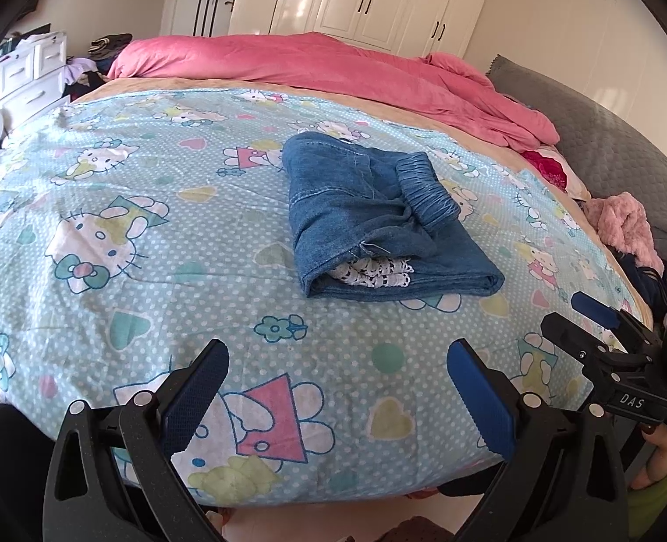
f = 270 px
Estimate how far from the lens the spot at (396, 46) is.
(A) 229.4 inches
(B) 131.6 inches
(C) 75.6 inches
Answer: C
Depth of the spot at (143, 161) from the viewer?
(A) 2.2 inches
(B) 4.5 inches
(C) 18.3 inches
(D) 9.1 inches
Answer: D
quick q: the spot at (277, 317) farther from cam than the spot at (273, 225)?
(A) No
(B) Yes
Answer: A
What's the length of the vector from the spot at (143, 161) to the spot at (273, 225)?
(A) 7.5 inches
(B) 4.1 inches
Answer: A
